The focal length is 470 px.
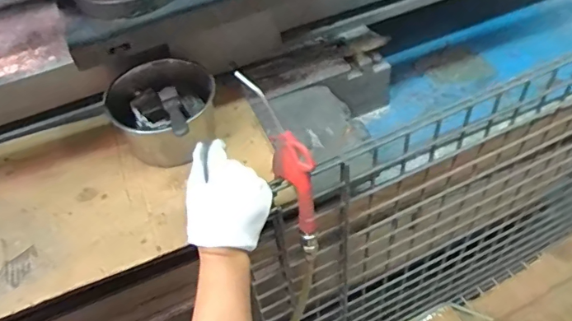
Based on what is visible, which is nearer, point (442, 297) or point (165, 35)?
point (165, 35)

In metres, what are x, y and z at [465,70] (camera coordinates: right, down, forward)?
(0.366, -0.184, 0.968)

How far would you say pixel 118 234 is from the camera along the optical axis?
62.3 cm

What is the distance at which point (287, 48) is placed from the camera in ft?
2.736

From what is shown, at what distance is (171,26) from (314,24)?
0.962 ft

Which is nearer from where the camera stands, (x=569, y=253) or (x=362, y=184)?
(x=362, y=184)

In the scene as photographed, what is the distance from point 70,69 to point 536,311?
1.142 metres

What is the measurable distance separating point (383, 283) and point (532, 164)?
358 millimetres

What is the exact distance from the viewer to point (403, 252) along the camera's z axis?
0.875m

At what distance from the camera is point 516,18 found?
1.047 m

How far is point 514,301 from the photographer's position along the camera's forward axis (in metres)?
1.191

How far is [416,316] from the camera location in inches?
46.16

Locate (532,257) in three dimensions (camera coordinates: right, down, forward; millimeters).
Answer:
(651, 256, 1254)

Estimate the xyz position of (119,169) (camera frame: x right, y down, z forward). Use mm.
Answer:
(-241, 14, 684)

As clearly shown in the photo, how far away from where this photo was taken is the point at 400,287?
1.004m

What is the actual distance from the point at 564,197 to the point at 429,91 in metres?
0.421

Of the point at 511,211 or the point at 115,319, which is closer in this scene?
the point at 115,319

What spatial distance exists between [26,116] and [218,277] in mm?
445

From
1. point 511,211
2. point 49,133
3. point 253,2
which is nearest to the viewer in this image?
point 253,2

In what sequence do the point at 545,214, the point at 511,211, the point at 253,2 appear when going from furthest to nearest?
the point at 545,214
the point at 511,211
the point at 253,2

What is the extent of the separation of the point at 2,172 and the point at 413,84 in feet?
2.417

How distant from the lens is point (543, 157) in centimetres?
85.8

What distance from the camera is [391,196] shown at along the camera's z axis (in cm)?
71.3
